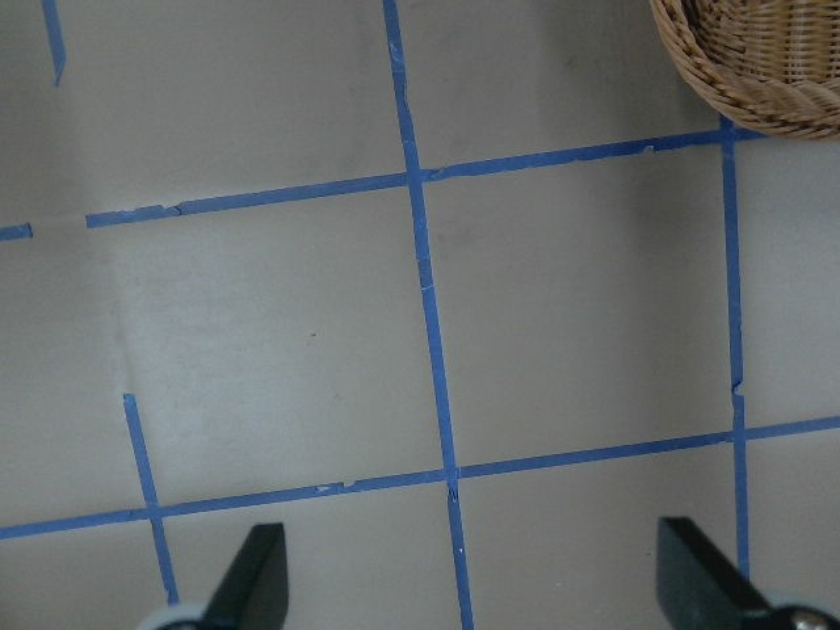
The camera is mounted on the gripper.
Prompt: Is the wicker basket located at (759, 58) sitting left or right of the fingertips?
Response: right

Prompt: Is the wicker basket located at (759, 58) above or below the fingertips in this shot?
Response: above

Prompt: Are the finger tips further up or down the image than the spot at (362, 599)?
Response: up

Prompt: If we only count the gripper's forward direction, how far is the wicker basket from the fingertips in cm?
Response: 29.6

